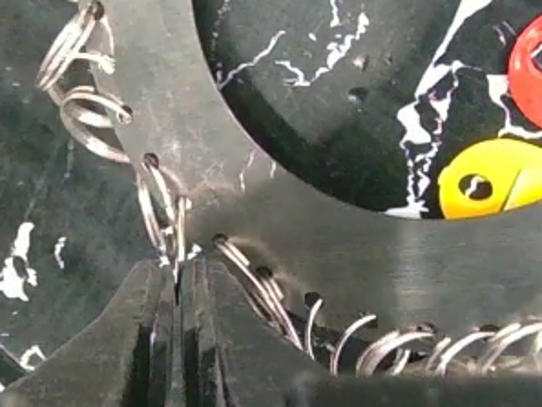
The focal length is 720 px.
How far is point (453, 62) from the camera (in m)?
0.131
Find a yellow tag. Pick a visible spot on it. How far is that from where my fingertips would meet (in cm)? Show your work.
Where the fingertips would meet: pixel (157, 261), depth ≈ 14.9 cm
Yellow tag: pixel (497, 174), depth ≈ 13.1 cm
Forward = object depth - fingertip depth = 13.1 - 14.9 = -1.8 cm
Right of the fingertips ≈ 6.3 cm
Down from the fingertips ≈ -1.8 cm
Straight-line distance = √(forward² + right² + down²) = √((-1.8)² + 6.3² + (-1.8)²) = 6.8 cm
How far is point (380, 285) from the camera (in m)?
0.147
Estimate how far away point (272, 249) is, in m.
0.157
